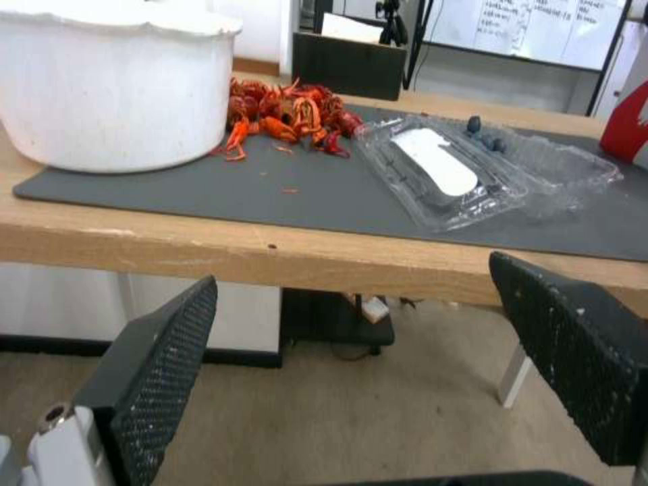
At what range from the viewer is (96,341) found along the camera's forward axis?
1103 millimetres

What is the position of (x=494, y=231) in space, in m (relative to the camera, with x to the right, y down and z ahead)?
(0.145, -0.009, 0.279)

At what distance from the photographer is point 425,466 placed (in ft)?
3.210

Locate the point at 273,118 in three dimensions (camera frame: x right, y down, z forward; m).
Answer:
(-0.067, -0.124, 0.427)

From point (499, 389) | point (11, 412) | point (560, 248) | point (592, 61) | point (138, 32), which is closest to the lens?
point (138, 32)

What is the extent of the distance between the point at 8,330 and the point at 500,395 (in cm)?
171.2

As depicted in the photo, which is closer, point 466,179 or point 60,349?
point 466,179

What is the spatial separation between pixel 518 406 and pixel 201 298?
137.1 centimetres

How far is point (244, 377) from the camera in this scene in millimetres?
1125

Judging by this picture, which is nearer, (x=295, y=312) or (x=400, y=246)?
(x=400, y=246)

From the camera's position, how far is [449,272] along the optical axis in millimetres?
228

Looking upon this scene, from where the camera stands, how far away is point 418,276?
0.745 ft

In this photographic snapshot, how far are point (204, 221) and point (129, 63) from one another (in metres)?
0.101

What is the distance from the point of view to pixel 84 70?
224 millimetres

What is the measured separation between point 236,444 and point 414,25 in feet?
7.763

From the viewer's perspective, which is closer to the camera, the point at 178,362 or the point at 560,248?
the point at 178,362

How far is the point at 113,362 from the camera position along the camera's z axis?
0.253ft

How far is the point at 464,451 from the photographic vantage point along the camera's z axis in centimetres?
102.6

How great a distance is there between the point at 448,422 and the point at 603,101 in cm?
275.9

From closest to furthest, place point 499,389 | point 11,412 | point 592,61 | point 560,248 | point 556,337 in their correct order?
point 556,337, point 560,248, point 11,412, point 499,389, point 592,61

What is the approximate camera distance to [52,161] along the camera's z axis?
25.5 cm

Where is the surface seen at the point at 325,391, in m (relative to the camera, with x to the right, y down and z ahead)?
(0.003, 0.377, 1.123)

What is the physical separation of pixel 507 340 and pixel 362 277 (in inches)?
57.71
